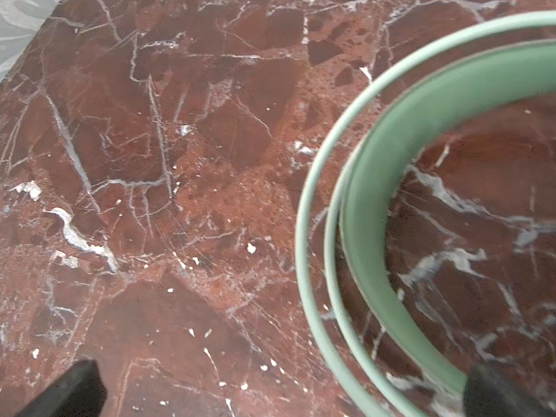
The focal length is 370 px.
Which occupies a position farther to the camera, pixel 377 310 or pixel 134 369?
pixel 134 369

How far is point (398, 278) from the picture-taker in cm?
20.1

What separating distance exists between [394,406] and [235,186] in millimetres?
156

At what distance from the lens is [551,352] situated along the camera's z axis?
0.545 ft

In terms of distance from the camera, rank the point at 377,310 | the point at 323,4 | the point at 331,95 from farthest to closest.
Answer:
the point at 323,4
the point at 331,95
the point at 377,310

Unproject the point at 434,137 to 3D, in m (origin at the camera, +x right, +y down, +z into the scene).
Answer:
(0.085, -0.037, 0.200)

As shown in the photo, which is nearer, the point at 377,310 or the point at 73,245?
the point at 377,310

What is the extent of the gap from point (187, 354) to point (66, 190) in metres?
0.206

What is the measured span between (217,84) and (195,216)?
11.2cm

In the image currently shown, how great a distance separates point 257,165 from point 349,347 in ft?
0.424

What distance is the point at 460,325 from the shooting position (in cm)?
18.3

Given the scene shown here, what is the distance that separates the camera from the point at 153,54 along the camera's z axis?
368 millimetres

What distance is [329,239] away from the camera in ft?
0.717

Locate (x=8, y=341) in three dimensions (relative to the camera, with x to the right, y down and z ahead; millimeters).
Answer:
(-217, 98, 312)

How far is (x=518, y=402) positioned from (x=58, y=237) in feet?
1.142

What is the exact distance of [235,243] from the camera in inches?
9.88

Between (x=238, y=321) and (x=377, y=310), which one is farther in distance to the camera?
(x=238, y=321)

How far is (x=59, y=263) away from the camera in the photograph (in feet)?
1.043

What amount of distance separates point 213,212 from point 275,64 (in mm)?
122

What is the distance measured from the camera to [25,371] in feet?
0.959

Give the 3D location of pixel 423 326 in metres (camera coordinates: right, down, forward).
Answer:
(0.071, 0.053, 0.190)

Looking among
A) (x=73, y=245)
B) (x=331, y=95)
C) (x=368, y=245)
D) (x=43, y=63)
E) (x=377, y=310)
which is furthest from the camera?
(x=43, y=63)

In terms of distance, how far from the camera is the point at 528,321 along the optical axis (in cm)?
17.2
